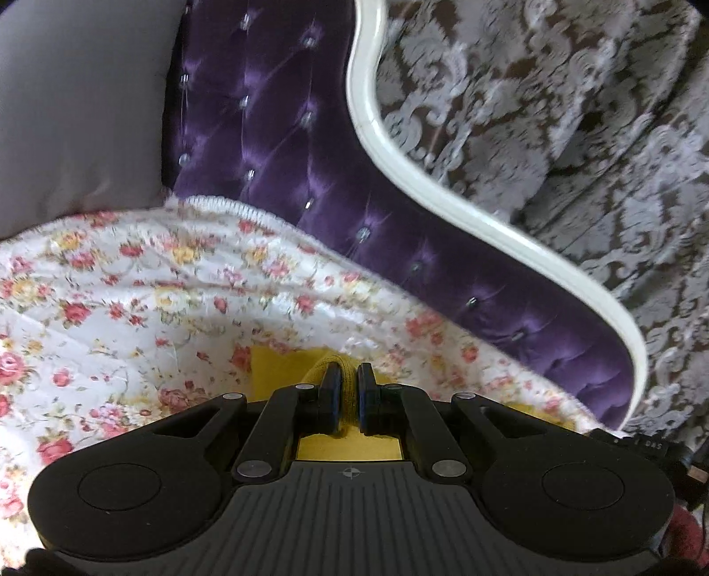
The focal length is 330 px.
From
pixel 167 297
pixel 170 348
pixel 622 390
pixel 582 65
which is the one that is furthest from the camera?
pixel 622 390

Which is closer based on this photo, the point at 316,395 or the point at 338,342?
the point at 316,395

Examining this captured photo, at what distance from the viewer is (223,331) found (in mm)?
278

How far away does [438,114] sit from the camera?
0.451 metres

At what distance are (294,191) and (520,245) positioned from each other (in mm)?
373

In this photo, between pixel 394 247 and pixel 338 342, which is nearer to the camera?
pixel 338 342

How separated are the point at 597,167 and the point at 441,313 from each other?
368 millimetres

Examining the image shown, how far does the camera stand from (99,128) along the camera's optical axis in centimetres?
23.8

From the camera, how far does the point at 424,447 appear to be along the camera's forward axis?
6.7 cm

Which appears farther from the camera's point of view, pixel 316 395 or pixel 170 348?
pixel 170 348

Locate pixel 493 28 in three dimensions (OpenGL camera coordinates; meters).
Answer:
(0.226, 0.420, -0.352)

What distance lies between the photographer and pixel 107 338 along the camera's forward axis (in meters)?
0.204

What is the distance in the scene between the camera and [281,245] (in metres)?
0.423

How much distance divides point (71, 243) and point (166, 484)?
1.053 feet

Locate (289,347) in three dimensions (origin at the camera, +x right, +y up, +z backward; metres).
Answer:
(-0.056, -0.048, -0.303)

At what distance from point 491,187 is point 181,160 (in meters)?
0.503

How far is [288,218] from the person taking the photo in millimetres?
505

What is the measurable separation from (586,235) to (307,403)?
558 millimetres

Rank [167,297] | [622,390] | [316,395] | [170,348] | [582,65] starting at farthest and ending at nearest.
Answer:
[622,390] → [582,65] → [167,297] → [170,348] → [316,395]

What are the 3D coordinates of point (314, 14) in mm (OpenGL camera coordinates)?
(-55, 437, -372)

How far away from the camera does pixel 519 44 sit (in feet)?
1.238

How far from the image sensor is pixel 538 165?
0.428 meters

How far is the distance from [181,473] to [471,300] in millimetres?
495
